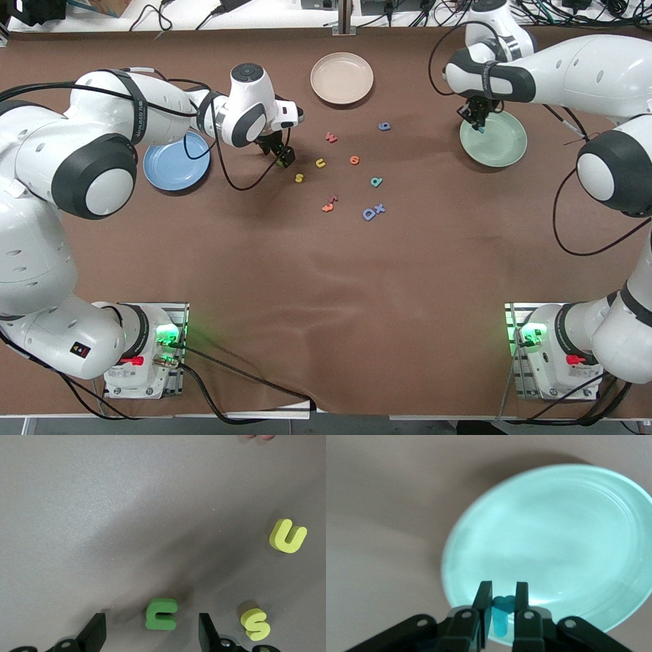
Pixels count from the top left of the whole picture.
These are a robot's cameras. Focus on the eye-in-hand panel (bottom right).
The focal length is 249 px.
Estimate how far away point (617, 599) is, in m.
0.255
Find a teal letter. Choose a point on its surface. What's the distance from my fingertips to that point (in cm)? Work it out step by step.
Where the fingertips would meet: at (505, 597), depth: about 16.4 cm
Teal letter: at (501, 616), depth: about 14.6 cm
Ahead = object depth - fingertip depth = 14.6 - 16.4 = -1.8 cm
Right of the fingertips: about -0.1 cm
Down from the fingertips: about 0.5 cm
Distance = sqrt(ahead^2 + right^2 + down^2) = sqrt((-1.8)^2 + (-0.1)^2 + 0.5^2) = 1.9 cm
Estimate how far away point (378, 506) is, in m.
0.202
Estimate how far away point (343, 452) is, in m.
0.182
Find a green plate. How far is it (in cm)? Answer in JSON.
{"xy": [571, 538], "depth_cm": 22.8}
